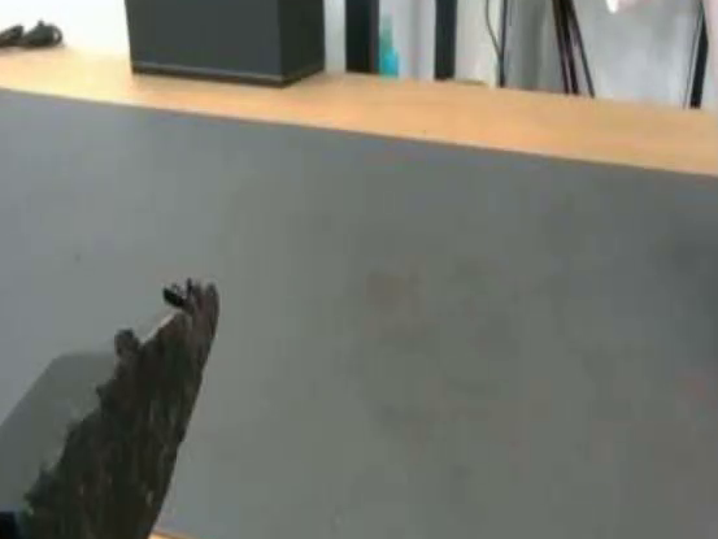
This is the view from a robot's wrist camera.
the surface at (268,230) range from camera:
42.9 centimeters
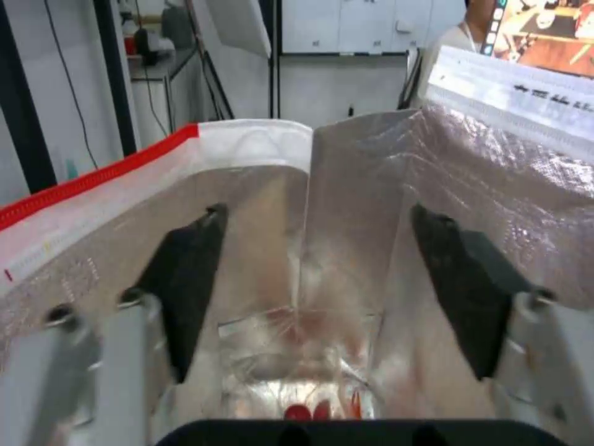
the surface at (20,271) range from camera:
16.3 centimeters
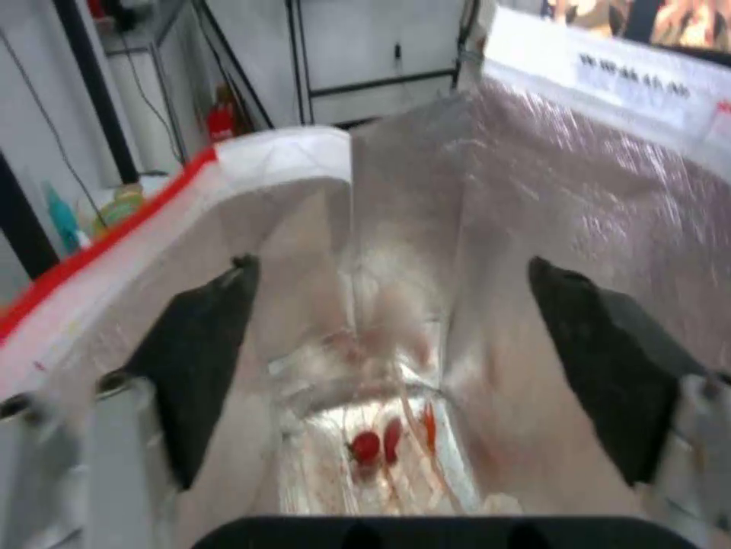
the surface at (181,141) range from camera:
175.8 centimeters
